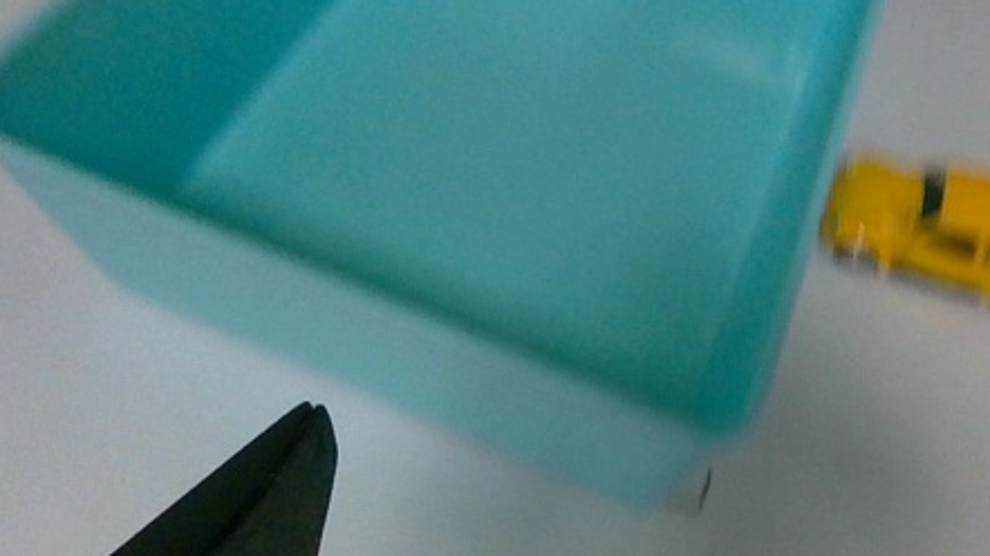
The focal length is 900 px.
- The toy @ [948, 232], left or right of the fingertips, and how much? Use a full sentence.
- Lining my fingers up with the toy @ [948, 232] takes a sideways move of 130 millimetres to the right.
